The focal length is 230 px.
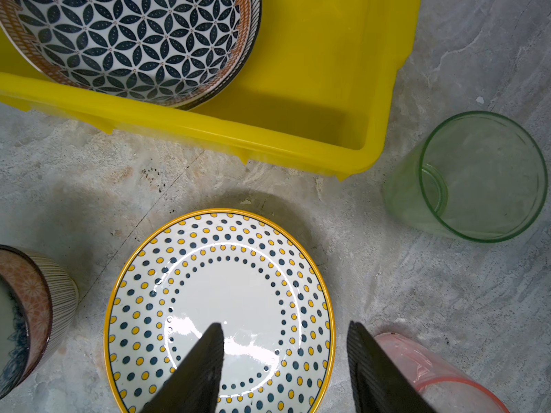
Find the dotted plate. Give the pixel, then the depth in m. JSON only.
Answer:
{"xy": [220, 293], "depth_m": 0.237}

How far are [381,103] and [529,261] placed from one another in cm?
23.1

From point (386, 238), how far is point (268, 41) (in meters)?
0.239

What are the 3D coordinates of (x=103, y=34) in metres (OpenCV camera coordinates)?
(-0.168, -0.157, 0.232)

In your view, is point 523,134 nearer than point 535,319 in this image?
Yes

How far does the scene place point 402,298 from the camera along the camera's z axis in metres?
0.231

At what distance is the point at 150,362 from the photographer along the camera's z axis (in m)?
0.230

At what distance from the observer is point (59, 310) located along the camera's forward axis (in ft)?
0.666

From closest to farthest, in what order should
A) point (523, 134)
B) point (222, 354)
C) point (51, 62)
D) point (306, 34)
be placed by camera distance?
point (222, 354) → point (523, 134) → point (51, 62) → point (306, 34)

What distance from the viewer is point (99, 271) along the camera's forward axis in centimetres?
25.6

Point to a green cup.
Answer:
(474,179)

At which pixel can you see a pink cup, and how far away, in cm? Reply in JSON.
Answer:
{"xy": [438, 375], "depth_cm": 14.3}

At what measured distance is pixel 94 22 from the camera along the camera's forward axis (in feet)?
0.756

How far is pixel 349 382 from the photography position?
64 millimetres

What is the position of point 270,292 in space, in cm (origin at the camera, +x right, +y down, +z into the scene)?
(-0.5, 8.0, 23.3)

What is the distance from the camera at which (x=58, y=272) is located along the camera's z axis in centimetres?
21.4

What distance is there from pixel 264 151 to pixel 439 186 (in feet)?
0.623

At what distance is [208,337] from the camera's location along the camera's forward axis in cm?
8.4

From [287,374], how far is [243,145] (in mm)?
202

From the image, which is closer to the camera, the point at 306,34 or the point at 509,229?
the point at 509,229
